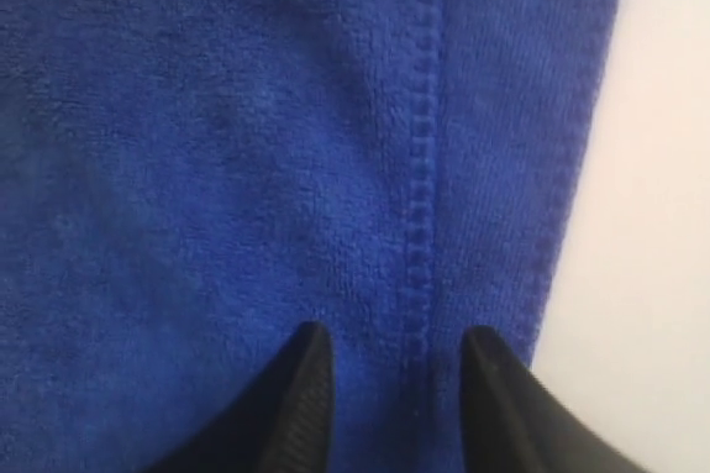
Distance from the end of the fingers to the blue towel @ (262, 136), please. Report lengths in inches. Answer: 2.2
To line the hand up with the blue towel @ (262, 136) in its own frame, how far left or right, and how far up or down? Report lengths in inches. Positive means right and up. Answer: [-1.1, 1.6]
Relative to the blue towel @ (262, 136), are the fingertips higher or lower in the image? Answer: lower
